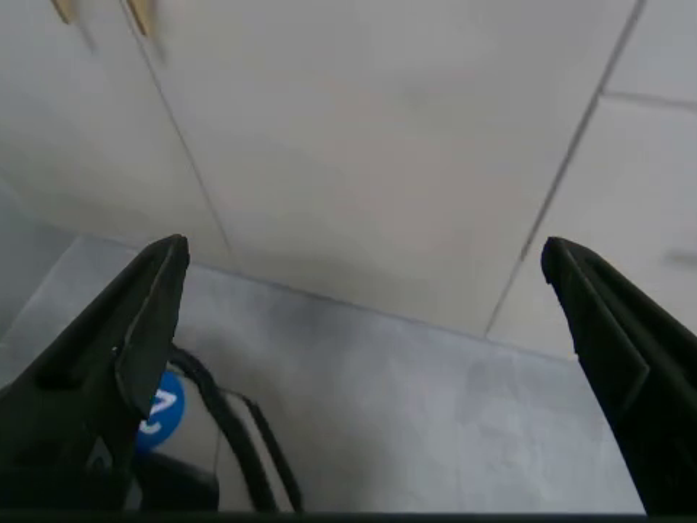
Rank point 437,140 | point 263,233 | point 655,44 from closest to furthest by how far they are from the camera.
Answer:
point 655,44
point 437,140
point 263,233

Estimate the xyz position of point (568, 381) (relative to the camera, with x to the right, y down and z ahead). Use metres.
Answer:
(0.341, 0.186, 0.745)

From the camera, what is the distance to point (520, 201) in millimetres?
447

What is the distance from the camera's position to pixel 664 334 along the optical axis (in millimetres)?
96

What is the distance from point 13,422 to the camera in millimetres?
73

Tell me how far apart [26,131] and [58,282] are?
34.7cm

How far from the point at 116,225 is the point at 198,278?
0.168m

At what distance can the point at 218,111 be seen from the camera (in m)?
0.477

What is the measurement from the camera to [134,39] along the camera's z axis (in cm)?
43.1

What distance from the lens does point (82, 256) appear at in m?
0.911

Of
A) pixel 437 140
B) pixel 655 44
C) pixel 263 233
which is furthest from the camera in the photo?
pixel 263 233

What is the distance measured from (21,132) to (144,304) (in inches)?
28.01

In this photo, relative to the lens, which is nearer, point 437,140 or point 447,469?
point 437,140

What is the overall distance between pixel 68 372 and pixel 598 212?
44.5 cm

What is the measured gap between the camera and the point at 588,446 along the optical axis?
704mm

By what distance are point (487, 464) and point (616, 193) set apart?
18.17 inches

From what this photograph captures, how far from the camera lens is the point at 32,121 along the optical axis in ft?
2.013

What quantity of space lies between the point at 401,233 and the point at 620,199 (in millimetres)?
221

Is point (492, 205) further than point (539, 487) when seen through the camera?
No

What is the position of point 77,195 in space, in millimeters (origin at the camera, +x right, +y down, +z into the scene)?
(-447, -109, 764)

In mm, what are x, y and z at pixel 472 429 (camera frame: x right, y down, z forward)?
(187, 254, 724)

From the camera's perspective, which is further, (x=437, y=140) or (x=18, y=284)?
(x=18, y=284)

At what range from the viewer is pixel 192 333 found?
0.830 metres
